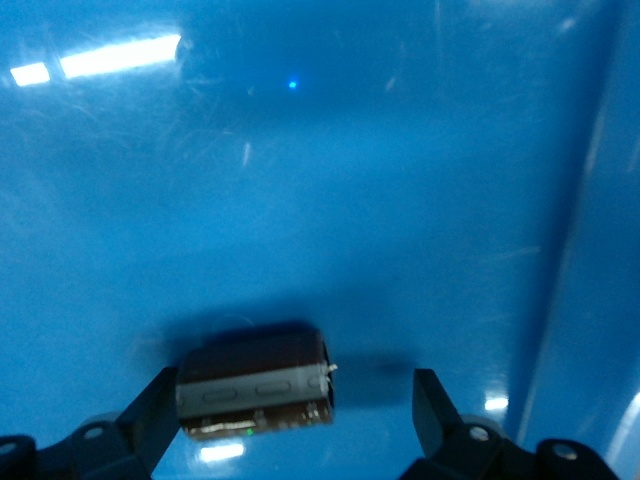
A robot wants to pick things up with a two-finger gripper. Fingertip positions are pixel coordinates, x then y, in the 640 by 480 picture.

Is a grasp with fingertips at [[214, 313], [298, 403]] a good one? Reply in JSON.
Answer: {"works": true}

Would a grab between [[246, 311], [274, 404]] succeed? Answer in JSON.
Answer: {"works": true}

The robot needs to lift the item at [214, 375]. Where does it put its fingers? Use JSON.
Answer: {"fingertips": [[154, 377], [367, 371]]}

